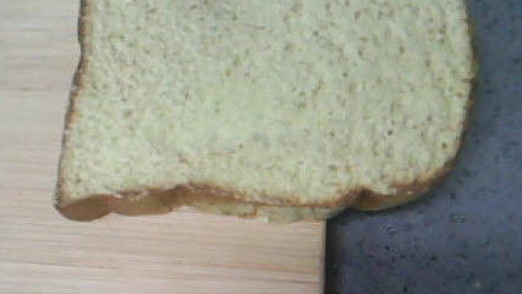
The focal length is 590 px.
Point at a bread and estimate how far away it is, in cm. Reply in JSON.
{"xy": [280, 77], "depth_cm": 20.6}
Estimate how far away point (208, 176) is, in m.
0.198
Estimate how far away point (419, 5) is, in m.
0.211
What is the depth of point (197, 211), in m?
0.215
